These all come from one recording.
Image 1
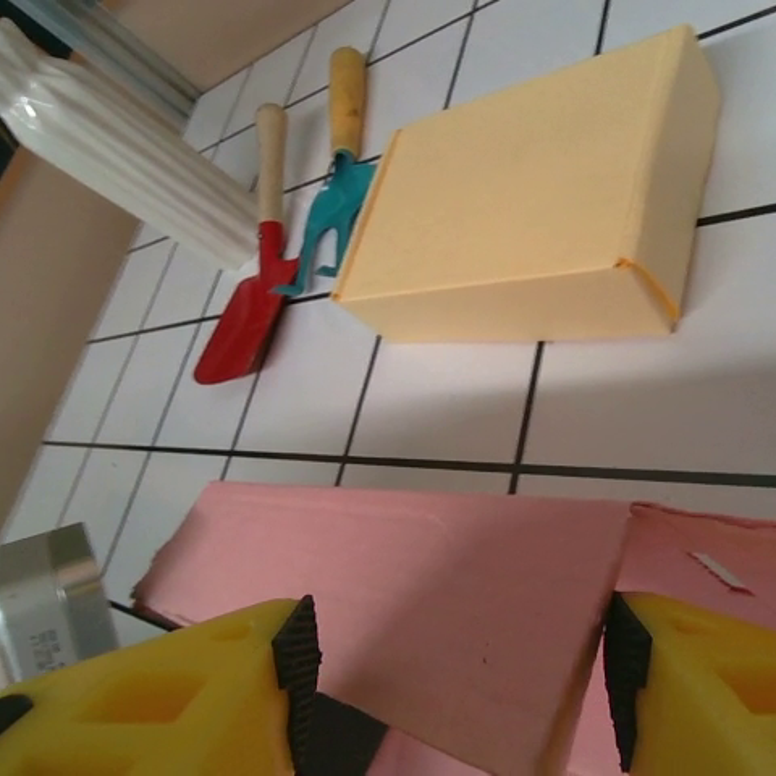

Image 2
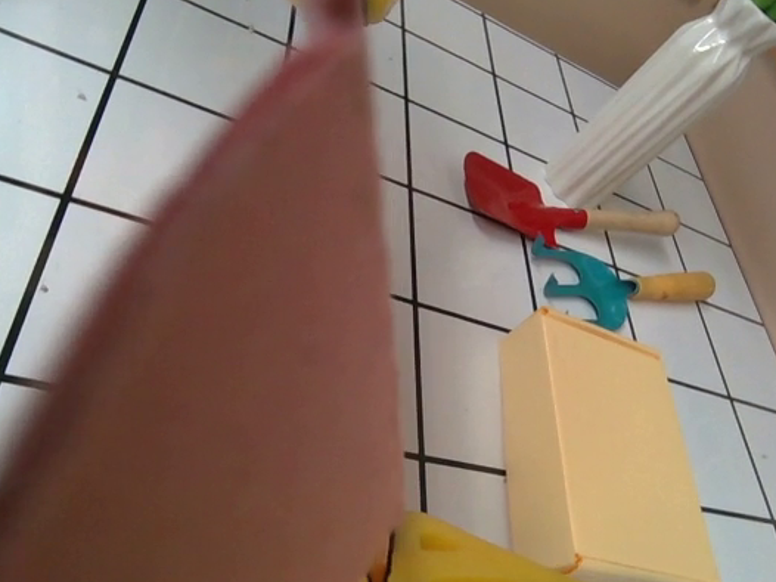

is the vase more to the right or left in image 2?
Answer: right
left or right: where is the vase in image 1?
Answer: left
